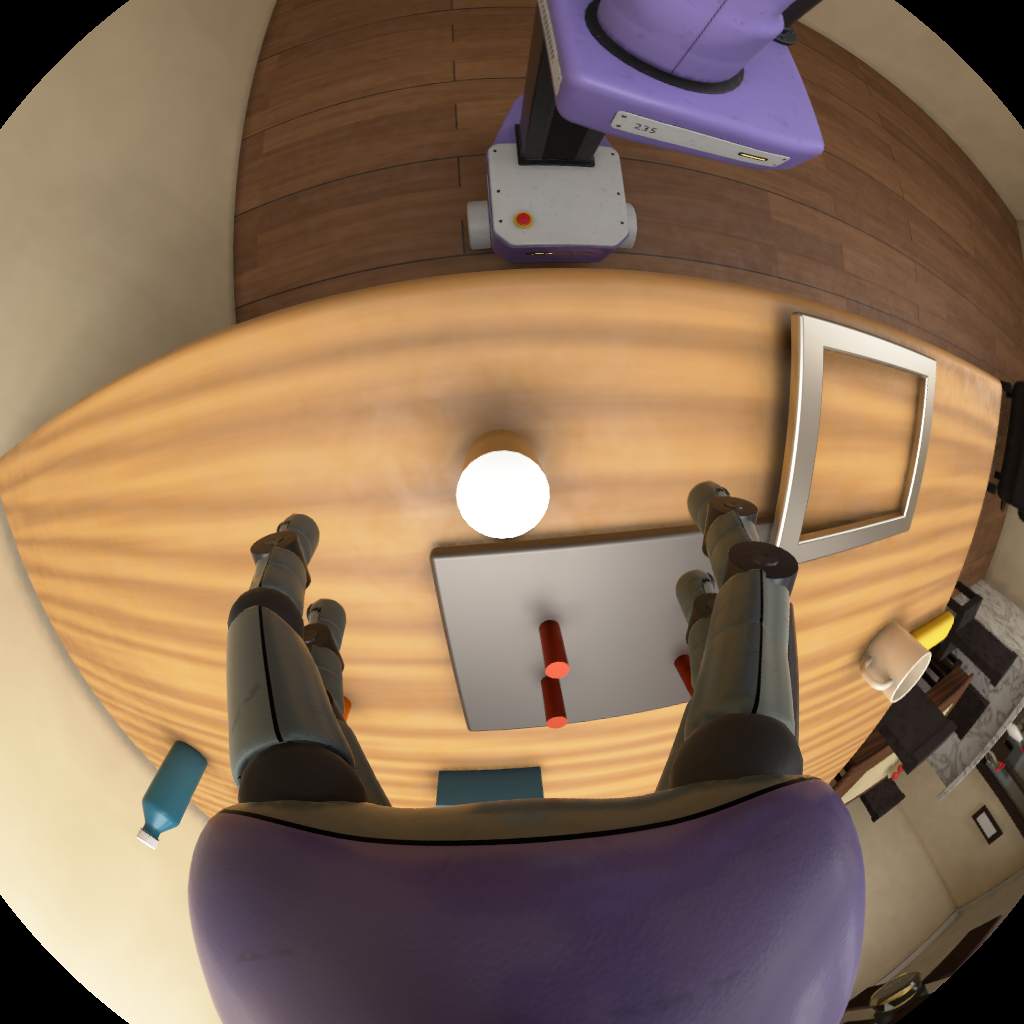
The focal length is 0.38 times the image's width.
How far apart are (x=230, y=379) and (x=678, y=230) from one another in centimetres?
130.1

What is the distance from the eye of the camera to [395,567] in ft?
0.889

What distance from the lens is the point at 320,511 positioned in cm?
25.2

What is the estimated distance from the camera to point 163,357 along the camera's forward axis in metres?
0.200

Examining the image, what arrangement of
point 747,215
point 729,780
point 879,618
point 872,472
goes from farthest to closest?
point 747,215
point 879,618
point 872,472
point 729,780

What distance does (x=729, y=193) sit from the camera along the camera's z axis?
85.2cm

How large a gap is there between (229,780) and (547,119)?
1355 mm

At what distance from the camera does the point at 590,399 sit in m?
0.232

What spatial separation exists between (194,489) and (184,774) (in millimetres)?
505

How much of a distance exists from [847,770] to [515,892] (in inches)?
101.85

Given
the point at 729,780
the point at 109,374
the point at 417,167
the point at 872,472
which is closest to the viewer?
the point at 729,780

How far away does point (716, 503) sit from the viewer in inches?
4.15

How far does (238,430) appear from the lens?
0.225 m

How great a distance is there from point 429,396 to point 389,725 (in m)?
0.323

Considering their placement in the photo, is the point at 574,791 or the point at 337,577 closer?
the point at 337,577

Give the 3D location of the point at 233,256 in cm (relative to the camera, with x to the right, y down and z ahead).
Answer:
(-95.0, -87.1, 86.4)

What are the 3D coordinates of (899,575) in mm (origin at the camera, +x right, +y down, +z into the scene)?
(507, 83, 317)

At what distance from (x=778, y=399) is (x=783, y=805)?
29.6cm

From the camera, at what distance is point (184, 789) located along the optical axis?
324 mm

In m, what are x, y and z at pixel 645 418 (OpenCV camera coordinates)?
(0.088, -0.061, 0.238)

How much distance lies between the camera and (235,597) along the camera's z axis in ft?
0.912

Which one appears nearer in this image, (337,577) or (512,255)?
(337,577)
